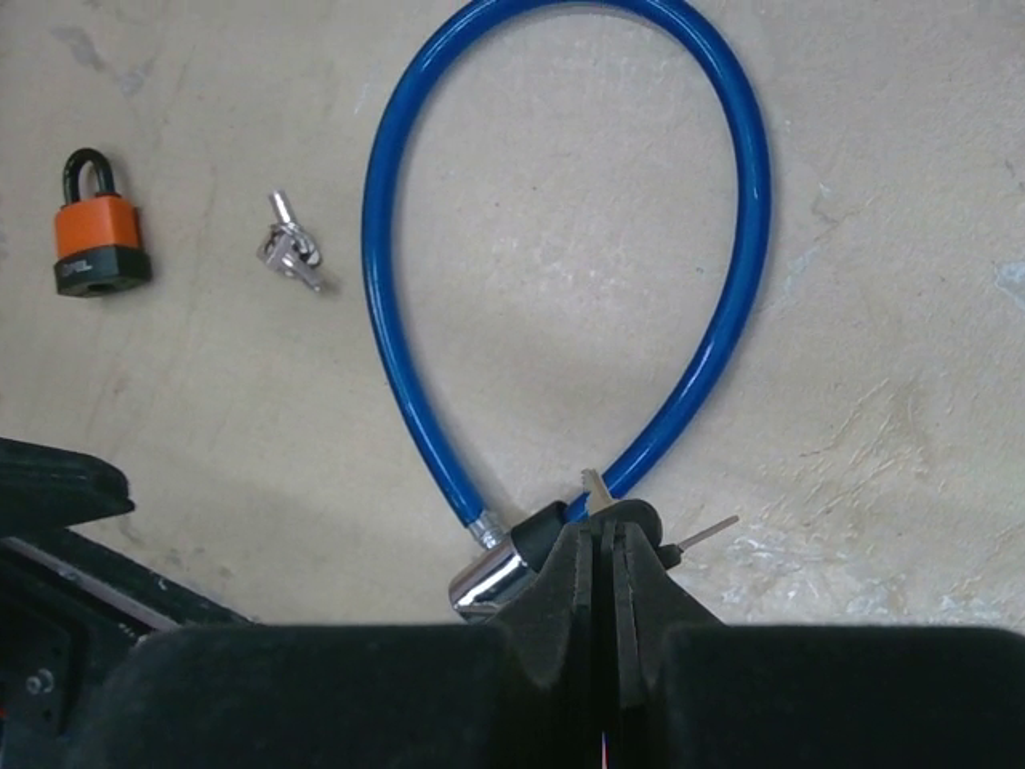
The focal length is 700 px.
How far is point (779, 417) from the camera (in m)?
0.260
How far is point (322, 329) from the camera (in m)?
0.323
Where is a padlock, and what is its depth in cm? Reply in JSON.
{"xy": [100, 255], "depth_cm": 33.5}
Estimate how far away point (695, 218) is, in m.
0.264
